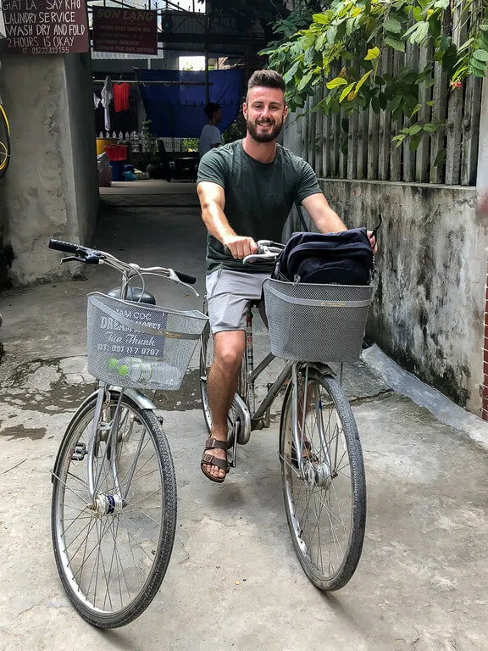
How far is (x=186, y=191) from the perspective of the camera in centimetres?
1385

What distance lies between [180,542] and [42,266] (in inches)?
196

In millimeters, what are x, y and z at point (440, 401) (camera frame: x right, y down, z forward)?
(1207, 467, 3805)

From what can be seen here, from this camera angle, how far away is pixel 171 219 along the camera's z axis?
382 inches

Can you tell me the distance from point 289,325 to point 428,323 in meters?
2.11

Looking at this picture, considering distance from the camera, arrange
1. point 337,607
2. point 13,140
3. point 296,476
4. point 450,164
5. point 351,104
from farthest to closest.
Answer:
point 13,140
point 351,104
point 450,164
point 296,476
point 337,607

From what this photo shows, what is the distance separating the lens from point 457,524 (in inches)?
106

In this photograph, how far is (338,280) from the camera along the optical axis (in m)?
2.18

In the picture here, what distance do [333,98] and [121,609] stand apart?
372cm

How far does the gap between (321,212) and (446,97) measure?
1.46 meters

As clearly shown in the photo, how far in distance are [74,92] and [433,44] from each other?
5089 millimetres

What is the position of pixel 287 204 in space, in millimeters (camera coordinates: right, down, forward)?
(214, -593, 3037)

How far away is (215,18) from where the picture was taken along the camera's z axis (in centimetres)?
1294

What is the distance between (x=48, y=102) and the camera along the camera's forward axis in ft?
21.6

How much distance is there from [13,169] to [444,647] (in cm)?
623

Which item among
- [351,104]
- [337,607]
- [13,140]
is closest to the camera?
[337,607]

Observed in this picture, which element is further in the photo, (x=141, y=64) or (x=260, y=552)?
(x=141, y=64)

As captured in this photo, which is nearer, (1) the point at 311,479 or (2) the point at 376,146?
(1) the point at 311,479

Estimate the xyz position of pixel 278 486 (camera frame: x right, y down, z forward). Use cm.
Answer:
(17, 80, 306)

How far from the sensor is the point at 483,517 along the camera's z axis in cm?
273

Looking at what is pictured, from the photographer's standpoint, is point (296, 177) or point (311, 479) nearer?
point (311, 479)

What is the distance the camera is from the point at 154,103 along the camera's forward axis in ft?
49.7

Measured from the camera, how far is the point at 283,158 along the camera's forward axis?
3.00m
